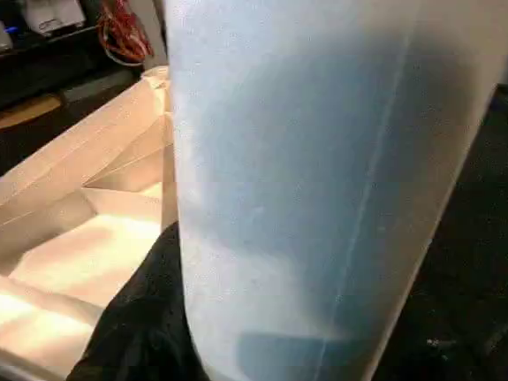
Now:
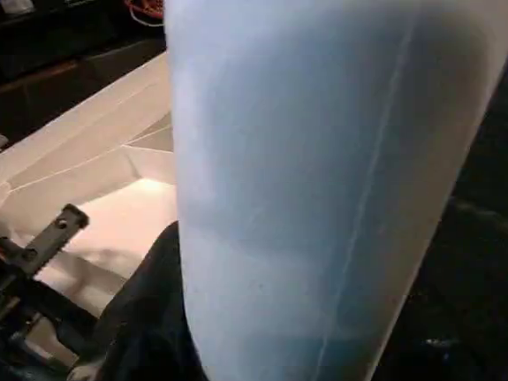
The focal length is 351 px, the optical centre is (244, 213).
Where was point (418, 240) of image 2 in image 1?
on the gripper
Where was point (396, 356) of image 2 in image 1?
on the gripper
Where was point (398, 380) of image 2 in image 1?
on the gripper
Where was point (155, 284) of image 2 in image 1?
on the gripper
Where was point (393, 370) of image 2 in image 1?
on the gripper
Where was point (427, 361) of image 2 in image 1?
on the gripper
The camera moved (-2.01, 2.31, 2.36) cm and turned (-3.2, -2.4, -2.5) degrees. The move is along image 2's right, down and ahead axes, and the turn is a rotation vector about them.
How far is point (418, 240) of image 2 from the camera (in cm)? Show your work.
In image 1: it moves with the camera, so can't triangulate
Depth ≈ 5.4 cm
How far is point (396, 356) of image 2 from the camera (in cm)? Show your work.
In image 1: it moves with the camera, so can't triangulate
Depth ≈ 6.6 cm
